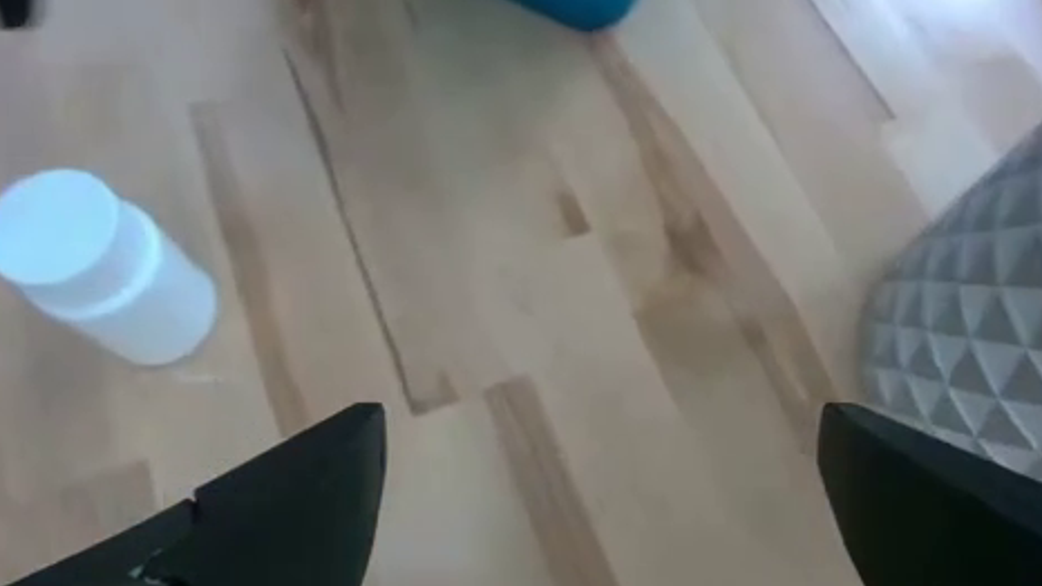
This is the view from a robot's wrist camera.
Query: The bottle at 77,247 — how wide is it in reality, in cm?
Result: ~3.8 centimetres.
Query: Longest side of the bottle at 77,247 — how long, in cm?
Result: ~7.6 centimetres.
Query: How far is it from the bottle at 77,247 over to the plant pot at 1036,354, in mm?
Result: ~250 millimetres.
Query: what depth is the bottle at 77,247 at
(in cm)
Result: ~19.5 centimetres.
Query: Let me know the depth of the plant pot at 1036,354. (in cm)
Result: ~17.8 centimetres.
